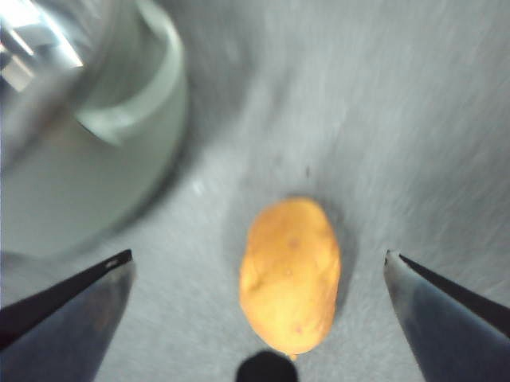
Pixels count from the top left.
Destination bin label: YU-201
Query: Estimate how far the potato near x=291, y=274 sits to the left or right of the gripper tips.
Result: Around 0.7 inches right.
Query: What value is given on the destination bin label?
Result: The destination bin label gives the value YU-201.
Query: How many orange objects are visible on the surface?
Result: There is one orange object on the surface.
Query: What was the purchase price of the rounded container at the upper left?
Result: The photo cannot show that.
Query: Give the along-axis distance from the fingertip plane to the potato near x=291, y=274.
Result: 2.2 inches forward.
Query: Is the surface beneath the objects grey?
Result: Yes, it is grey.
